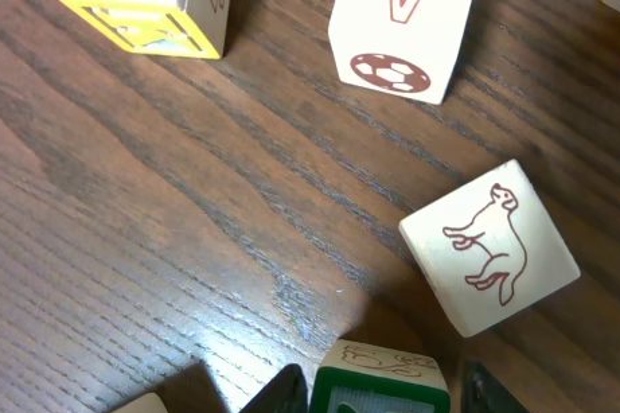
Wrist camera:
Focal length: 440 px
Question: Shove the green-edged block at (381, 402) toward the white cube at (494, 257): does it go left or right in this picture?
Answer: right

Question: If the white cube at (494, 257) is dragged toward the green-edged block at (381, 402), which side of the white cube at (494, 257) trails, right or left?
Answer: right

